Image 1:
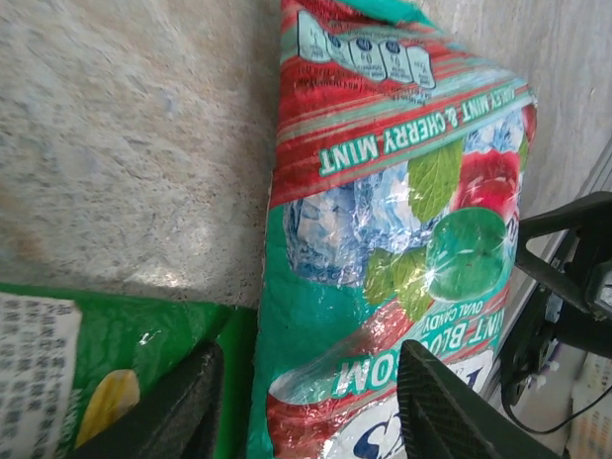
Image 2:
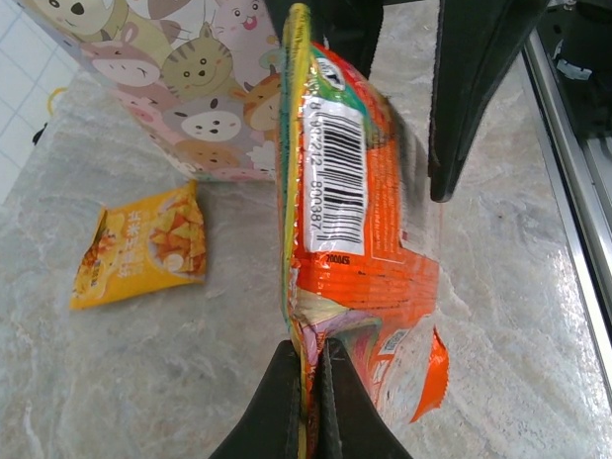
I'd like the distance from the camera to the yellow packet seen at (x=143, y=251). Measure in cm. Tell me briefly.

I'd say 41.4cm.

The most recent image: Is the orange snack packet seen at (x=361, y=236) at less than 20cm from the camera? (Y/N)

Y.

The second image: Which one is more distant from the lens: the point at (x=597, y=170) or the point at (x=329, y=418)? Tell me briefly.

It's the point at (x=597, y=170).

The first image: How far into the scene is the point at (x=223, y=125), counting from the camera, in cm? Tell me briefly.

The camera is 9.2cm from the point at (x=223, y=125).

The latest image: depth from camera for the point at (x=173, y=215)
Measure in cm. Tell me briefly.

43.2cm from the camera.

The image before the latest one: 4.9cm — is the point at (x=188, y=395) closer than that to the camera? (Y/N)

N.

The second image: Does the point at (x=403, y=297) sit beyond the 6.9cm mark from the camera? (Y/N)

Y.

